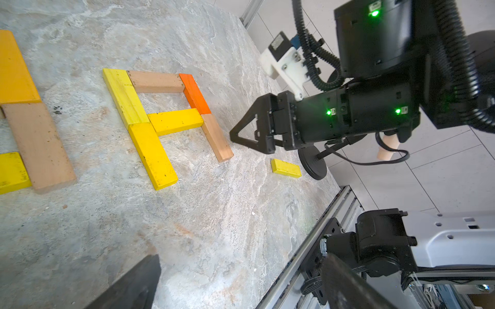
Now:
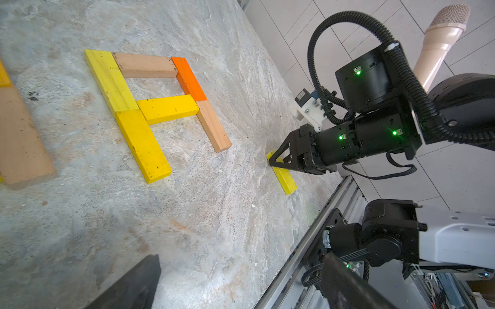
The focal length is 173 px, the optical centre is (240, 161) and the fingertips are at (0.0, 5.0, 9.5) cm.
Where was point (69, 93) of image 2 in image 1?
[88, 107]
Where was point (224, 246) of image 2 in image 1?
[225, 251]
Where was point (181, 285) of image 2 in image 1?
[184, 286]
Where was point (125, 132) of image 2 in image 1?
[137, 143]
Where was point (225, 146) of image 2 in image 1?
[227, 156]
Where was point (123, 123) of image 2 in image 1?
[135, 134]
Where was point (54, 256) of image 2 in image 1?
[72, 255]
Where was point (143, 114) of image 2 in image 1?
[153, 126]
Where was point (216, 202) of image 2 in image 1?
[218, 209]
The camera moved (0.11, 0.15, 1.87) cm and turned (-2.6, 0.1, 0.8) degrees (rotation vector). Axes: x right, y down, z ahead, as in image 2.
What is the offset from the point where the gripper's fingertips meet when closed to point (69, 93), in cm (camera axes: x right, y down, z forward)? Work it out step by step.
Same point in image 1: (88, 107)
Lens distortion: small
Without the rotation = (88, 107) rotated by (2.6, -0.1, -0.8) degrees = (84, 100)
Shift in x = 84 - 69 = 15 px
Pixels from centre = 84 - 240 = -156 px
Depth = (focal length * move right - pixels from centre * move ahead) / shift = (173 * 0.11 - (-156) * 1.87) / 15 = (19.03 - (-291.72)) / 15 = 310.75 / 15 = 20.7 cm
Right of the camera ≈ -20.4 cm
Down from the camera ≈ -7.8 cm
Offset = (right, down, depth) - fingertips = (-20.4, -7.8, 20.7) - (0.0, 5.0, 9.5) = (-20.4, -12.8, 11.2) cm
Between the fingers? no
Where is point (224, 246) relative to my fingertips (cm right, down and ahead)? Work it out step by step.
Same point in image 1: (225, 251)
Lens distortion: small
Without the rotation = (225, 251) rotated by (2.6, -0.1, -0.8) degrees = (226, 241)
Shift in y = 241 - 246 = -5 px, too small to triangulate
Depth ≈ 23.6 cm
Right of the camera ≈ -2.2 cm
Down from the camera ≈ 10.8 cm
Offset = (right, down, depth) - fingertips = (-2.2, 10.8, 23.6) - (0.0, 5.0, 9.5) = (-2.2, 5.8, 14.1) cm
Between the fingers? no
